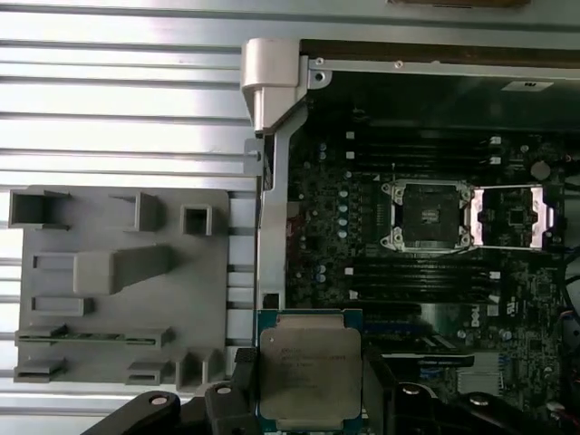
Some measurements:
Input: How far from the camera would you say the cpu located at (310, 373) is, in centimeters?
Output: I'd say 14.9 centimeters.
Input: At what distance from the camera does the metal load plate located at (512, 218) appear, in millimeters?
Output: Estimated at 372 millimeters.
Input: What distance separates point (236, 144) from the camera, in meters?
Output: Looks like 0.393 meters.
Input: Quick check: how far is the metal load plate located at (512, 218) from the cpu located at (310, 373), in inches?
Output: Roughly 12.8 inches.
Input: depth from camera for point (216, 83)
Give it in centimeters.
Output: It's about 39.4 centimeters away.
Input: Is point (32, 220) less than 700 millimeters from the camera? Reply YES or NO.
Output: YES
